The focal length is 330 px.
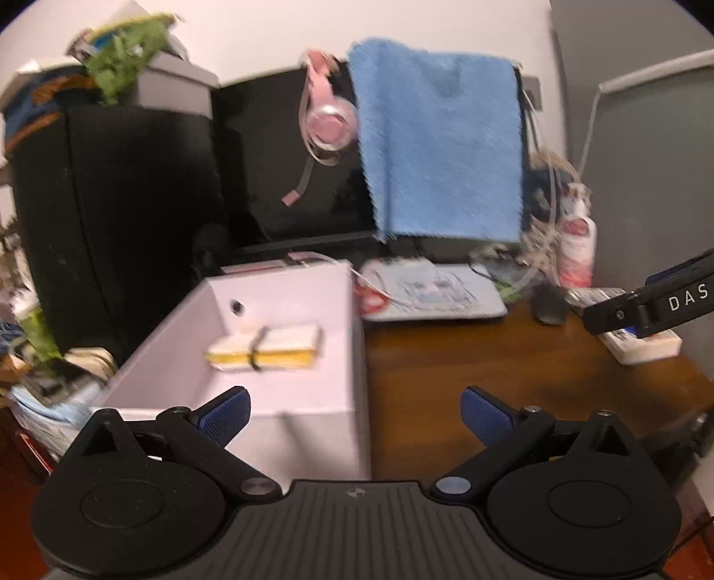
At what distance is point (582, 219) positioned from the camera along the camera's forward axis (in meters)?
0.472

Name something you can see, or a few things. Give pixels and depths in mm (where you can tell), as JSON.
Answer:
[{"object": "bag", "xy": [266, 345], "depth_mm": 422}, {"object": "box", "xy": [312, 401]}]

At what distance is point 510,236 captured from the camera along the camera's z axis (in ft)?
1.975

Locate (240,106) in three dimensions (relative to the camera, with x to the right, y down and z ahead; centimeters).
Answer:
(-22.1, -38.7, 50.9)

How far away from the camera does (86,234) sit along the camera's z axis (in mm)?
292

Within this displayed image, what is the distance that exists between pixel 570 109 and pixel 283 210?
658 millimetres

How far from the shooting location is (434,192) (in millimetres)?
568

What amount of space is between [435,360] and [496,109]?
0.477 m

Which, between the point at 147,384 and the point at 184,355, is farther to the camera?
the point at 184,355

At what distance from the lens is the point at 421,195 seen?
22.44 inches

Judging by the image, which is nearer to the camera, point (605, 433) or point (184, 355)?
point (605, 433)

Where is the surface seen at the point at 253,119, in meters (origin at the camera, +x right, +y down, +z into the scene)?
(-0.194, -0.357, 0.519)

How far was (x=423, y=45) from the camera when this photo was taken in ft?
1.811

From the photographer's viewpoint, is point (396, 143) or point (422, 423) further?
point (396, 143)

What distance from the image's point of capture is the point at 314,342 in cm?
42.4

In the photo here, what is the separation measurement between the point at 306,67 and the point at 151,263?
0.426 meters

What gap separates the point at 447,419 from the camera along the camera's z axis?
0.317 meters

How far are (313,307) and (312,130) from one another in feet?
0.963
